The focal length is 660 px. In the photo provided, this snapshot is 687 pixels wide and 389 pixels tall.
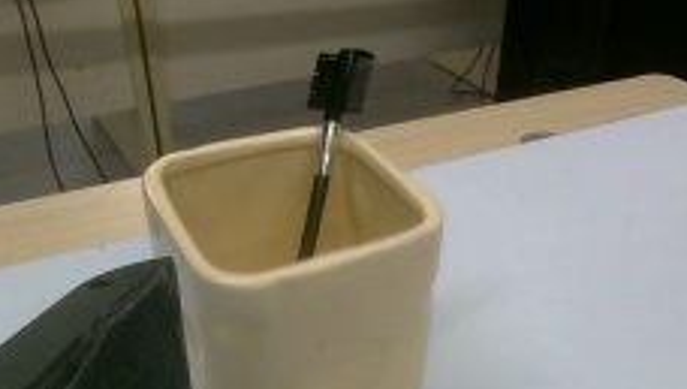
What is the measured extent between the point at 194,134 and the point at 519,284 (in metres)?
1.451

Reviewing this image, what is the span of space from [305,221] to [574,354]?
0.496 ft

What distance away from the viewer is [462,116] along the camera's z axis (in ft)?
1.894

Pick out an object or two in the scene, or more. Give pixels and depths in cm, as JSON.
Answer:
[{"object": "cream square cup", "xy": [296, 333], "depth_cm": 19.2}, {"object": "thin black brush", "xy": [329, 137], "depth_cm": 25.1}]

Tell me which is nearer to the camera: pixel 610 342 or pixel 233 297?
pixel 233 297

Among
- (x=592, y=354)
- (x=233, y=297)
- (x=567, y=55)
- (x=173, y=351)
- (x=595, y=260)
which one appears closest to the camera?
(x=173, y=351)

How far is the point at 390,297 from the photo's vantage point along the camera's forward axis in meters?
0.205

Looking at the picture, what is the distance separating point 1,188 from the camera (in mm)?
1546

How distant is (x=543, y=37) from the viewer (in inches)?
56.95

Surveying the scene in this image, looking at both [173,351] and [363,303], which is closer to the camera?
[173,351]

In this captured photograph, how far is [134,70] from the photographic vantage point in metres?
1.420

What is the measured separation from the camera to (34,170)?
159.1cm

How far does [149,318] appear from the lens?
0.083 m

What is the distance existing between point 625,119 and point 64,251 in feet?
1.555

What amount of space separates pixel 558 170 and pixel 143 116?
3.878 ft

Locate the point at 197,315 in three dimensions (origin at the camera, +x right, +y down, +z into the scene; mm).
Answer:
(-42, 36, 196)

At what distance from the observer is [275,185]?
257 millimetres

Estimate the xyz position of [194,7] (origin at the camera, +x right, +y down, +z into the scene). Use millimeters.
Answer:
(-306, -389, 1441)
